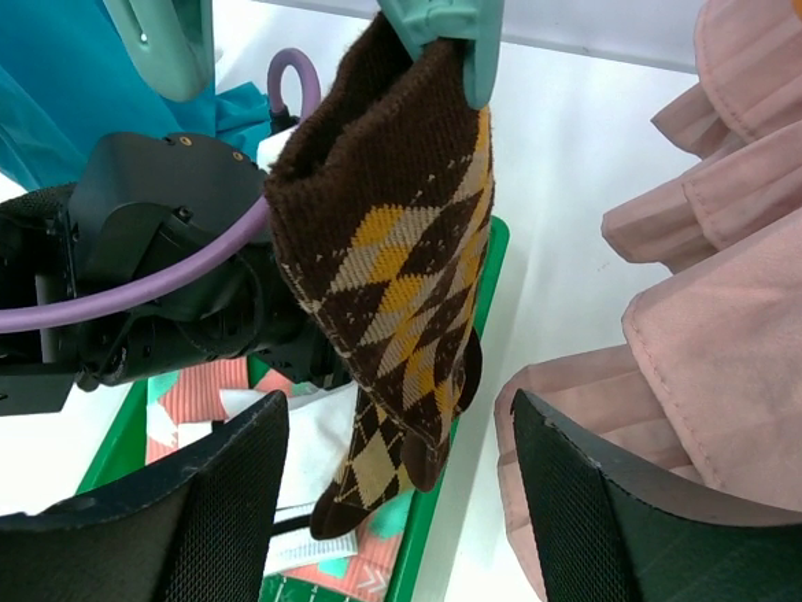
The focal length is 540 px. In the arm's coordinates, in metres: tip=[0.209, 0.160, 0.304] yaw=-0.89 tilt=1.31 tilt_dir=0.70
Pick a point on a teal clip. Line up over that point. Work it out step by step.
Teal clip: pixel (442, 34)
Where the gripper would land: (419, 511)
Offset right in the picture ≈ 0.014 m
Offset up in the picture ≈ 0.041 m
Picture right, in the arm's axes = (cos(yaw), sin(yaw)) = (cos(-0.89), sin(-0.89)) = (0.629, -0.777)
Picture up, in the arm's axes = (-sin(yaw), cos(yaw)) = (0.777, 0.629)
Move = offset right * picture right + offset up * picture up = 0.014 * (0.629, -0.777) + 0.041 * (0.777, 0.629) = (0.041, 0.015) m
New position = tip + move = (0.209, 0.160) + (0.041, 0.015) = (0.250, 0.175) m
Distance to move = sqrt(0.041^2 + 0.015^2) = 0.044 m
Lined up before the move (within 0.02 m)? 0.044 >= 0.02, so no
